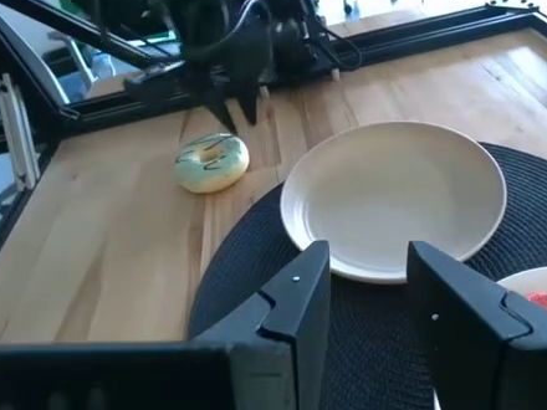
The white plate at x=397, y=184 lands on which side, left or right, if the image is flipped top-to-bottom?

right

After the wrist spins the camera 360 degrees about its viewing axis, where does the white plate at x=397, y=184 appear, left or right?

right

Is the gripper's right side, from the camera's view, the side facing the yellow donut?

no

